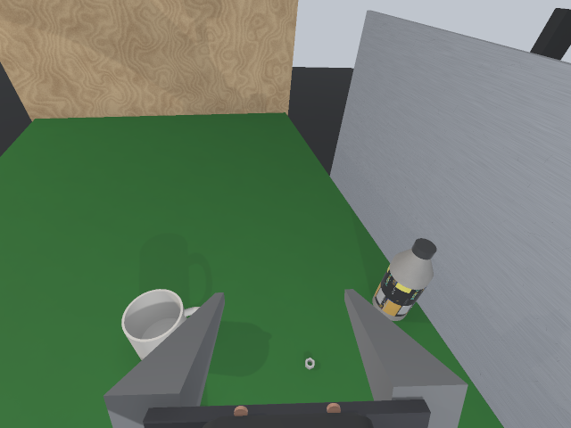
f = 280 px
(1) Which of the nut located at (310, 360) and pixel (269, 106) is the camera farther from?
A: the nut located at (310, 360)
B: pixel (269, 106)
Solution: B
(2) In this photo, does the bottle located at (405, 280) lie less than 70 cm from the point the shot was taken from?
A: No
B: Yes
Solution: B
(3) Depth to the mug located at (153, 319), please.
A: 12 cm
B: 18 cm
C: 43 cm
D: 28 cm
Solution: C
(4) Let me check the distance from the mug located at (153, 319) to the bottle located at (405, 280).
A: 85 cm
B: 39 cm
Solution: B
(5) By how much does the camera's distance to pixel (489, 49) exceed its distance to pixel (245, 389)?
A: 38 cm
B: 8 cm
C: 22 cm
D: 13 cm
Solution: C
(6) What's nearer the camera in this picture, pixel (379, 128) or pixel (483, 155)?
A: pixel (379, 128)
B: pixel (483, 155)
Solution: B
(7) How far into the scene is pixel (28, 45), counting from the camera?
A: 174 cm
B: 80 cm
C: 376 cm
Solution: B
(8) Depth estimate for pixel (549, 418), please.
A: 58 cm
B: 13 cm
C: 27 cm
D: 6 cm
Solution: A
